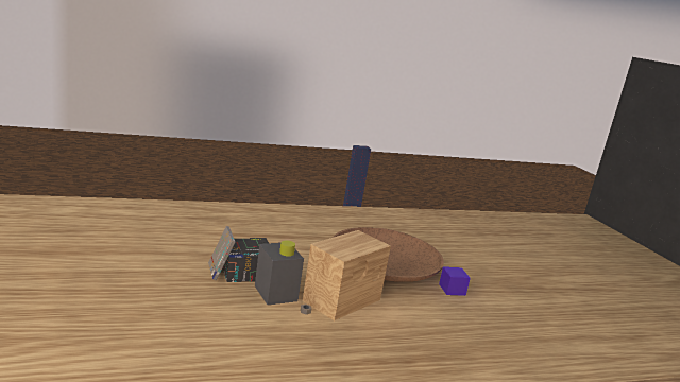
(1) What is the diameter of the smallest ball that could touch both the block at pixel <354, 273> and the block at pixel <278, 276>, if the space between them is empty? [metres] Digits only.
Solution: 0.008
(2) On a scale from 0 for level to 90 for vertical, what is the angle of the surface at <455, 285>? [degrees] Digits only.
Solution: 90
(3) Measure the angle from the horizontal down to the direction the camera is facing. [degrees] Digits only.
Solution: 18
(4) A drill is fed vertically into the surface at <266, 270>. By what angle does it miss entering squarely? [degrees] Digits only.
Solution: 90
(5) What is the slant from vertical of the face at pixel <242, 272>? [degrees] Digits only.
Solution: 0
